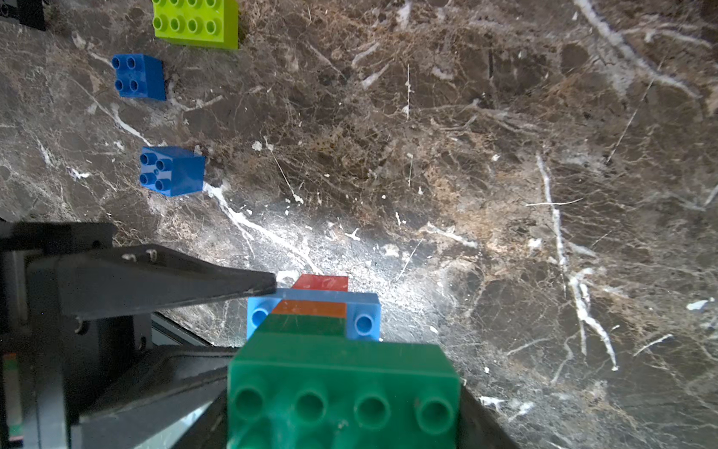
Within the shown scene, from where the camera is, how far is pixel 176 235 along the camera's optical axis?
29.4 centimetres

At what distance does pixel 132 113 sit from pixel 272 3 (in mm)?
171

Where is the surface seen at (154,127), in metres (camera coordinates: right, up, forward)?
(-0.198, 0.087, 0.270)

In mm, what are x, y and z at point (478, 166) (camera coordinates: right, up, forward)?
(89, 40, 224)

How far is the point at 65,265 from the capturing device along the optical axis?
9.9 centimetres

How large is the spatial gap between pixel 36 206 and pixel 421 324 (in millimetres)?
463

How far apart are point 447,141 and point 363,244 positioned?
102 mm

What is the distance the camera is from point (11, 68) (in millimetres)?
287

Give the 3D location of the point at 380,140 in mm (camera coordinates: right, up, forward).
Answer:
(17, 62, 233)

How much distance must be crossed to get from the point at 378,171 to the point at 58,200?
14.77 inches

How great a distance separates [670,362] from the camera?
0.228 metres

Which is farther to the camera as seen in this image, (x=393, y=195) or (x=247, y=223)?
(x=247, y=223)

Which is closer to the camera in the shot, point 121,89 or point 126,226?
point 121,89

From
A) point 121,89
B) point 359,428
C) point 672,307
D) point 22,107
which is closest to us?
point 359,428

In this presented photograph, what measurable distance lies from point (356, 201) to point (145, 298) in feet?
0.548

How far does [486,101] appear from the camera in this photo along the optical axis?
21.4 centimetres

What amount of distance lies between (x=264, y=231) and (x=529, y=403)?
280 mm

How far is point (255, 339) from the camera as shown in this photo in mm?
88

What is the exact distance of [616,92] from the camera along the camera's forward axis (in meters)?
0.199

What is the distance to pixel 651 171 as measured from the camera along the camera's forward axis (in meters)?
0.205

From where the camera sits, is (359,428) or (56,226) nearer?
(359,428)

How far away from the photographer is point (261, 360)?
7.7cm

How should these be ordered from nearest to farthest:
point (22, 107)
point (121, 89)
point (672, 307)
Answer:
point (672, 307), point (121, 89), point (22, 107)
